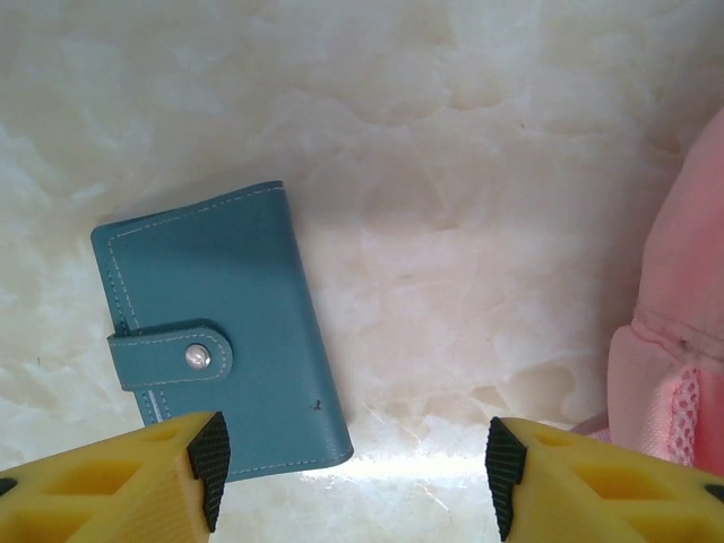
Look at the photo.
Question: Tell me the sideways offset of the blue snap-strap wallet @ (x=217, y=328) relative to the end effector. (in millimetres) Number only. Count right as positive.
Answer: -51

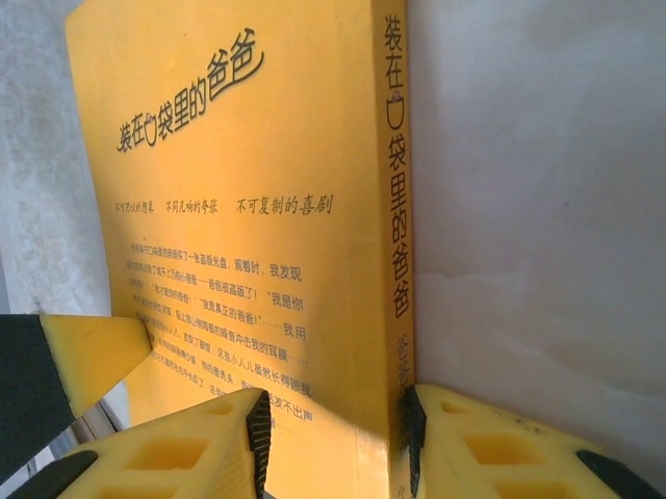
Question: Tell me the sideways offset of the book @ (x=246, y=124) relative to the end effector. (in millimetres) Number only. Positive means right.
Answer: -22

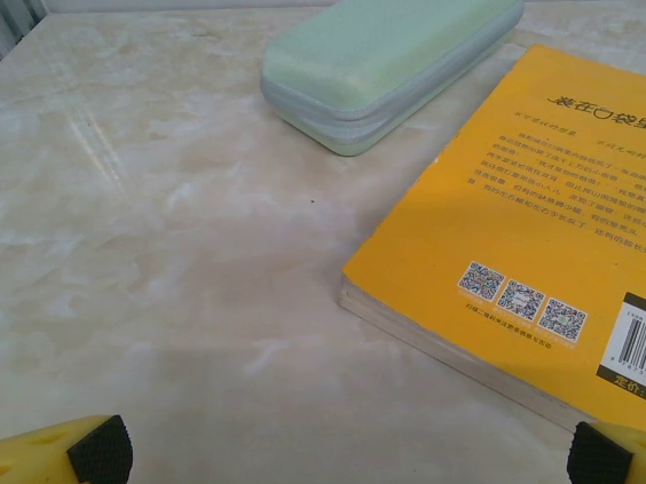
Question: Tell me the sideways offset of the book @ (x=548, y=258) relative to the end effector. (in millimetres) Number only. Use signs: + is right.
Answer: +76

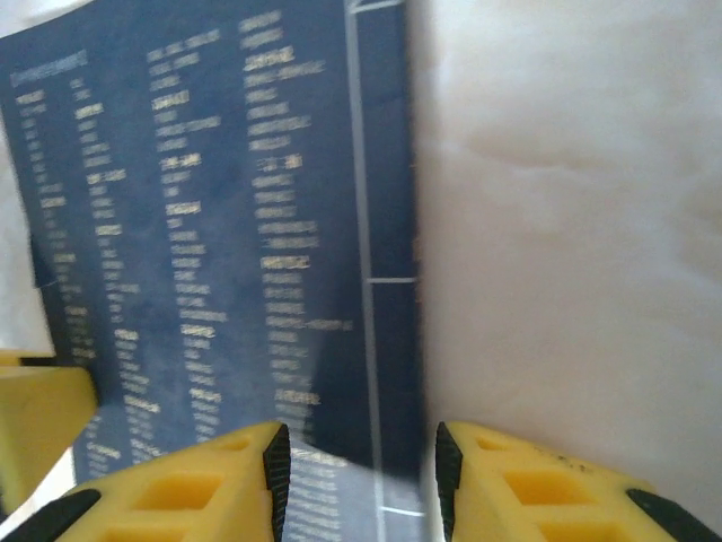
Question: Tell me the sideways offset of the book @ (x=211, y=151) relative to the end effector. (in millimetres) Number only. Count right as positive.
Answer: -37

